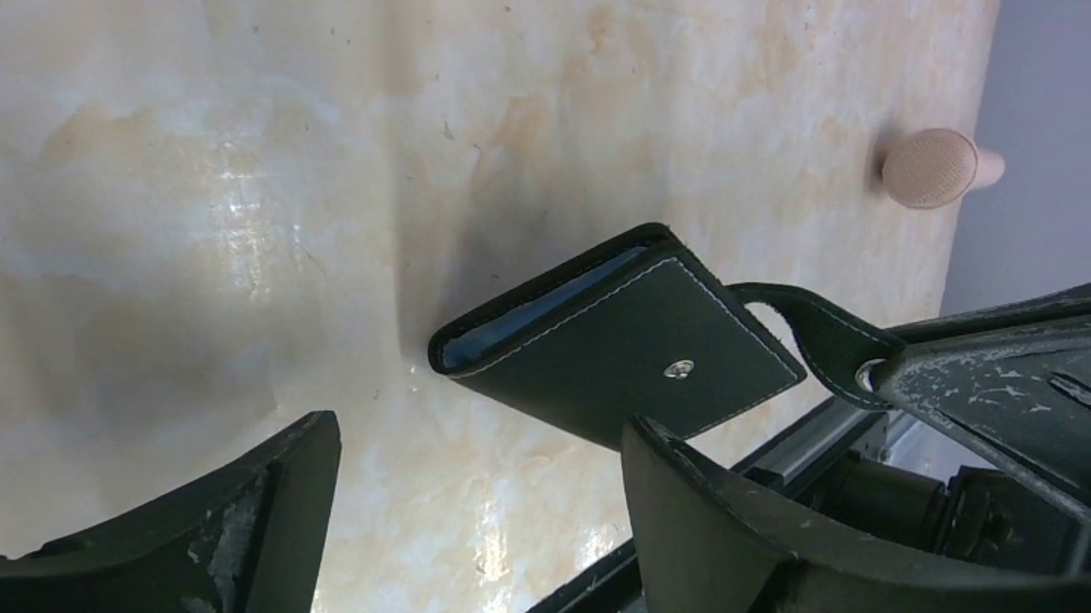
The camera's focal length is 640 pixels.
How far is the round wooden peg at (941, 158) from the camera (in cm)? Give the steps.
Physical size ≈ 4.7 cm
Edge pixels: (940, 127), (944, 205)
Size in the image = √((944 − 940)² + (205 − 127)²) = 78 px
Distance = focal length × physical size / size in the image = 640 × 4.7 / 78 = 38.6 cm
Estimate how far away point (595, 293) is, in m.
0.159
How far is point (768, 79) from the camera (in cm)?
28.7
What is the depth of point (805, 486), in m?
0.420
